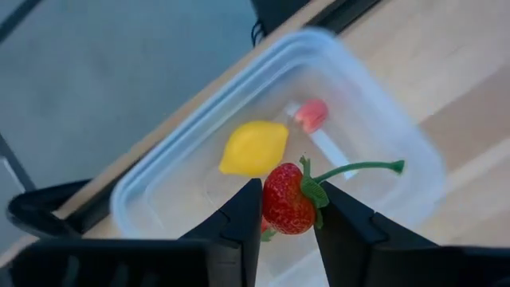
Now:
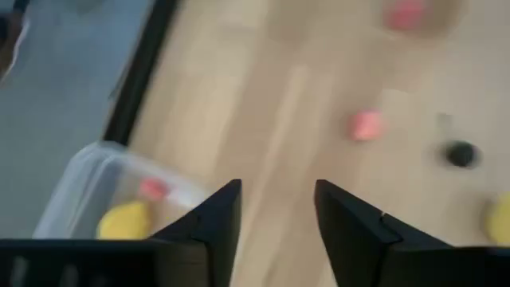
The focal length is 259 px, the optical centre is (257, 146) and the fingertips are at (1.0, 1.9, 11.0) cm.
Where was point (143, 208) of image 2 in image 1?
[287, 134]
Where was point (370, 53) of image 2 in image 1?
out of view
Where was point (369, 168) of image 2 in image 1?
out of view
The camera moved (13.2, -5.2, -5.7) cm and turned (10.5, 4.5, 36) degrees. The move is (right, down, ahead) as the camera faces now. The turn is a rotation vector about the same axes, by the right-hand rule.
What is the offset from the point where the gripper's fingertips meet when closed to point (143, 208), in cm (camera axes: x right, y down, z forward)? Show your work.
Same point in image 1: (287, 134)
Lens distortion: small
Without the rotation = (287, 134) rotated by (-10.5, -4.5, -36) degrees = (270, 169)
Shift in x = 270 - 143 = 127 px
Pixels from centre = 270 - 257 = 13 px
Depth = (focal length × move right - pixels from centre × move ahead) / shift = (259 × 13.2 - 13 × (-5.7)) / 127 = (3418.8 - (-74.1)) / 127 = 3492.9 / 127 = 27.5 cm
Right of the camera = (x - centre x) × depth / focal length = (143 - 257) × 27.5 / 259 = -12.1 cm
Down from the camera = (y - centre y) × depth / focal length = (208 - 146) × 27.5 / 259 = 6.6 cm
Offset = (right, down, depth) - fingertips = (-12.1, 6.6, 27.5) - (1.0, 1.9, 11.0) = (-13.1, 4.7, 16.5) cm
Between the fingers? no
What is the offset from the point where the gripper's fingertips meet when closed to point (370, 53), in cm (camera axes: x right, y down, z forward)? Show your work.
Same point in image 1: out of view, so can't triangulate
Estimated depth ≈ 26.6 cm
Right of the camera ≈ 11.8 cm
Down from the camera ≈ -9.7 cm
Offset = (right, down, depth) - fingertips = (11.8, -9.7, 26.6) - (1.0, 1.9, 11.0) = (10.8, -11.6, 15.6) cm
Between the fingers? no
